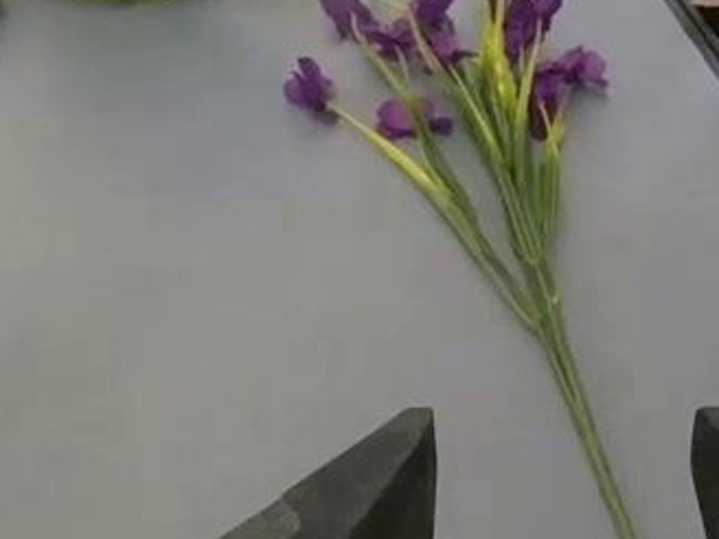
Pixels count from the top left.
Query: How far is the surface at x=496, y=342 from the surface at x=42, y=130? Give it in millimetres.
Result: 219 millimetres
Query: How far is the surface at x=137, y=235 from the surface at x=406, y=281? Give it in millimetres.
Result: 109 millimetres
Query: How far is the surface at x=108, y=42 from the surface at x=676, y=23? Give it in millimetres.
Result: 337 millimetres
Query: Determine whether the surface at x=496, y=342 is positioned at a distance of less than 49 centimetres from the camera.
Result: yes
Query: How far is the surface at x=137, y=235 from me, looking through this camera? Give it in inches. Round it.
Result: 12 inches
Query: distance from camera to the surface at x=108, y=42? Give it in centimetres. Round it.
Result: 39 centimetres
